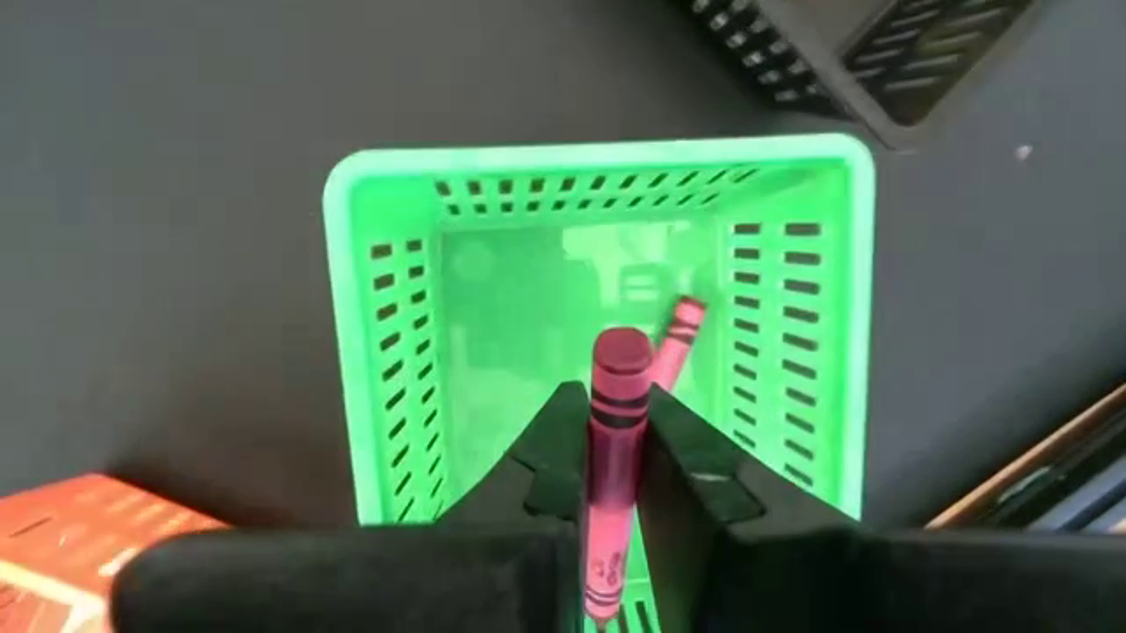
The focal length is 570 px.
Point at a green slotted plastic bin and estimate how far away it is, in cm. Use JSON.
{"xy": [511, 248], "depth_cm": 17.1}
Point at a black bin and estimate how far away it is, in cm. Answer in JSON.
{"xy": [873, 62], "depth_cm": 15.6}
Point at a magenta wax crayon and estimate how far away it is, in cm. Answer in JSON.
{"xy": [623, 352], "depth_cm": 8.3}
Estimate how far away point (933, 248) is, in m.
0.182
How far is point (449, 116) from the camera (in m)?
0.166
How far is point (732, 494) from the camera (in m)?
0.070
